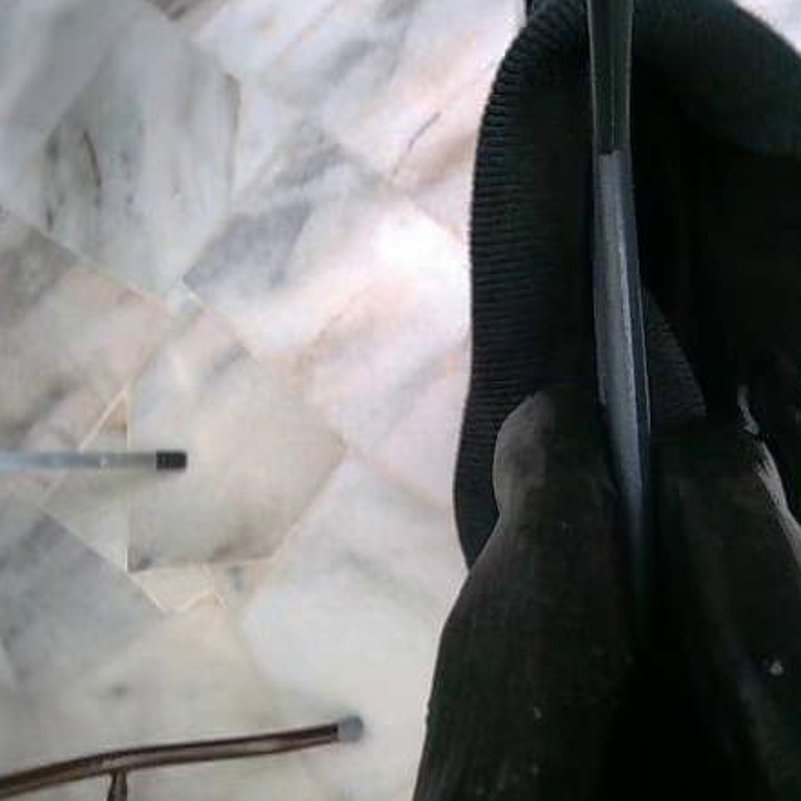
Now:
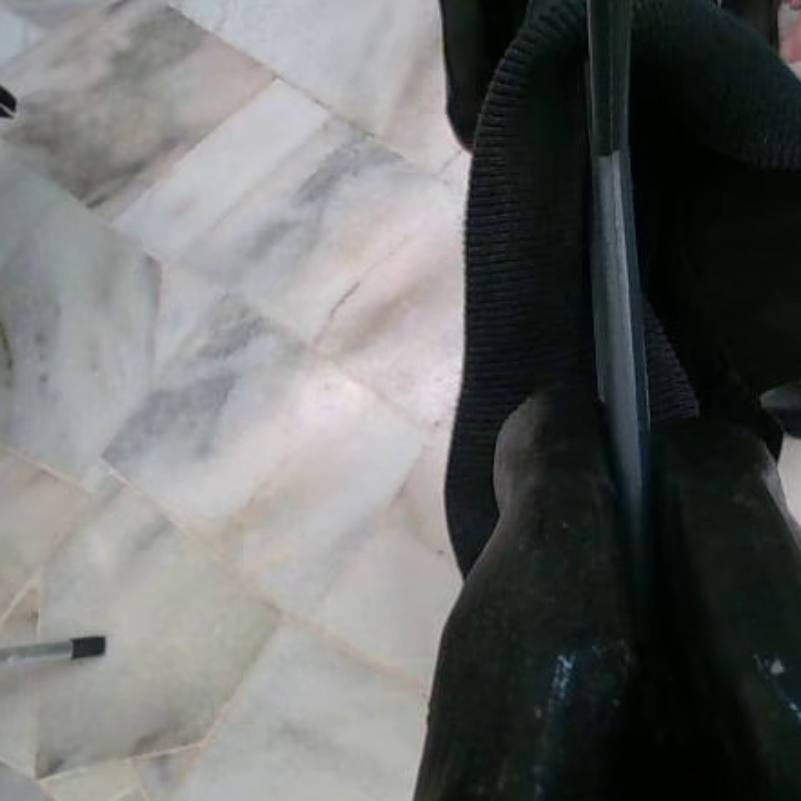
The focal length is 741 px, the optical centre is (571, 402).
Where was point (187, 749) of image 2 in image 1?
[259, 563]
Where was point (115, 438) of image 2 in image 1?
[195, 262]
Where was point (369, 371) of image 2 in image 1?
[445, 208]
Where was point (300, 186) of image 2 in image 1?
[384, 0]
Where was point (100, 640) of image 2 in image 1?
[182, 455]
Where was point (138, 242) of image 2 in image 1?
[219, 59]
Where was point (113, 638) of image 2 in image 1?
[193, 454]
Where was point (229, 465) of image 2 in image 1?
[303, 296]
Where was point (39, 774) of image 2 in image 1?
[131, 569]
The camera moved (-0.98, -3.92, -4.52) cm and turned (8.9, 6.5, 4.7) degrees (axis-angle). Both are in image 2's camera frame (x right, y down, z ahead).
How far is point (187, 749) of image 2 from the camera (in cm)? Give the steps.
Same point in image 1: (259, 563)
Lens distortion: small
Without the rotation = (259, 563) rotated by (-8.9, -6.5, -4.7) degrees = (156, 734)
Parallax in x = 156 - 187 = -31 px
Pixels from centre = 156 - 571 = -415 px
Depth = (focal length * move right - pixels from centre * move ahead) / parallax = (741 * (-0.98) - (-415) * (-4.52)) / (-31) = (-726.18 - 1875.8) / (-31) = -2601.98 / (-31) = 83.9 cm
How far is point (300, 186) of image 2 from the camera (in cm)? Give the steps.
Same point in image 1: (384, 0)
Lens distortion: small
Without the rotation = (384, 0) rotated by (-8.9, -6.5, -4.7) degrees = (280, 146)
Parallax in y = 146 - 186 = -40 px
Pixels from centre = 146 - 402 = -256 px
Depth = (focal length * move down - pixels from centre * move ahead) / parallax = (741 * (-3.92) - (-256) * (-4.52)) / (-40) = (-2904.72 - 1157.12) / (-40) = -4061.84 / (-40) = 101.5 cm
